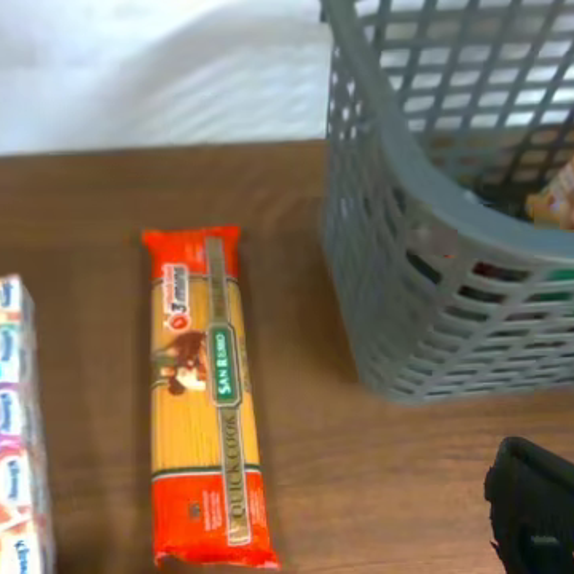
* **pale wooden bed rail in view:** no
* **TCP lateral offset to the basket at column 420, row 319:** right by 11.6 cm
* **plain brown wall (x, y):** no plain brown wall visible
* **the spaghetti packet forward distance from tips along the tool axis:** 27.4 cm
